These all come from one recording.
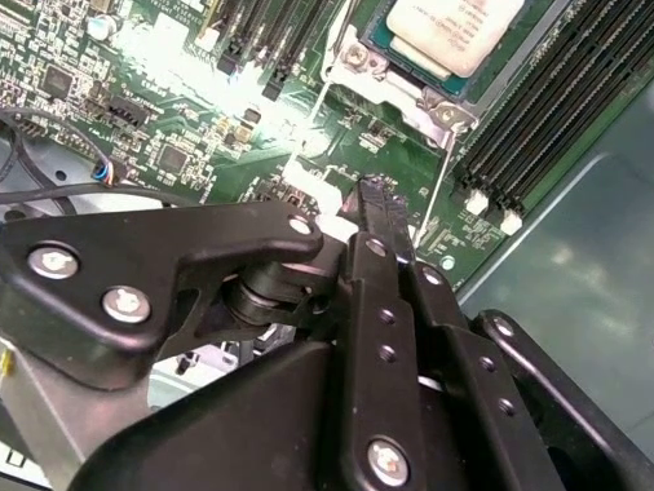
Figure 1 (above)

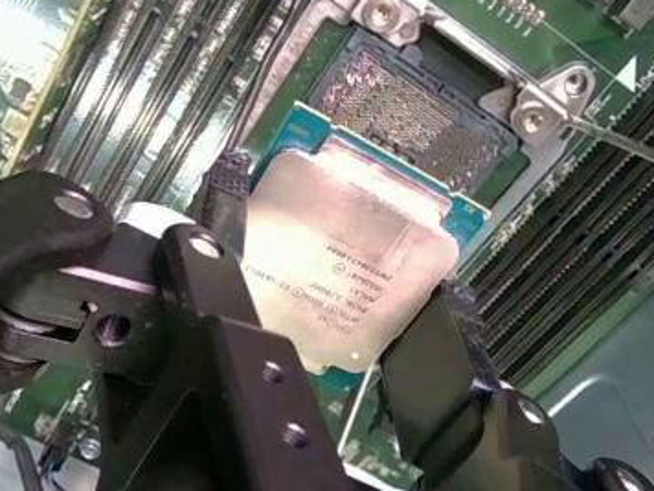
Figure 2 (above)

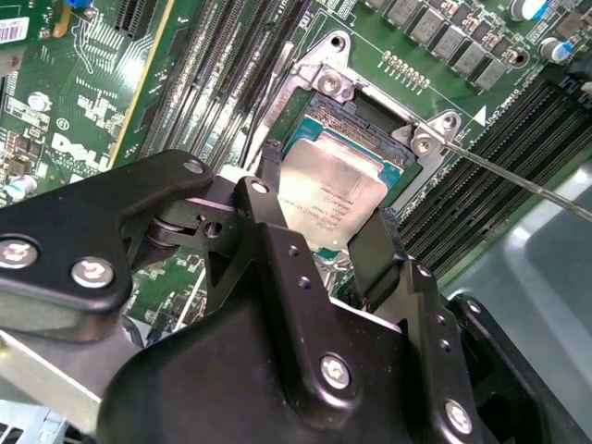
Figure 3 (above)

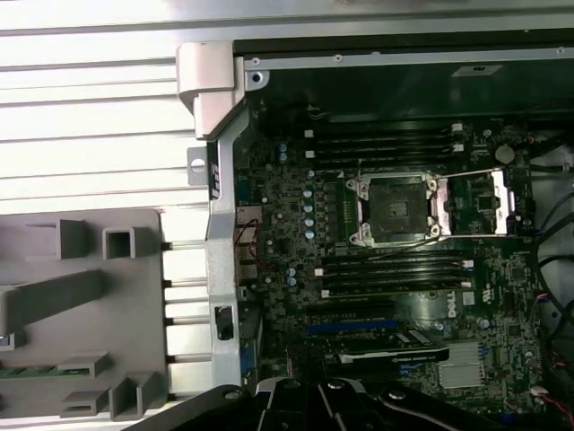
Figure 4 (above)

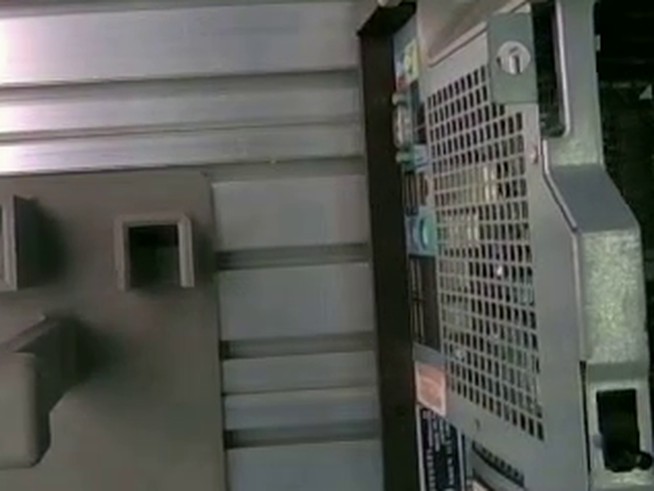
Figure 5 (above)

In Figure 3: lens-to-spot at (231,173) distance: 12.2 cm.
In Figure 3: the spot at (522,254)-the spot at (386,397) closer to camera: The spot at (386,397).
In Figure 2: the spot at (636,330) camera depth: 21.8 cm.
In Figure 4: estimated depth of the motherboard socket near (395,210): 36.0 cm.
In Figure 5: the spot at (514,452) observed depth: 26.0 cm.
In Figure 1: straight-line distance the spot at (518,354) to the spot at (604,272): 10.9 cm.
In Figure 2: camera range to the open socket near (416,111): 18.9 cm.
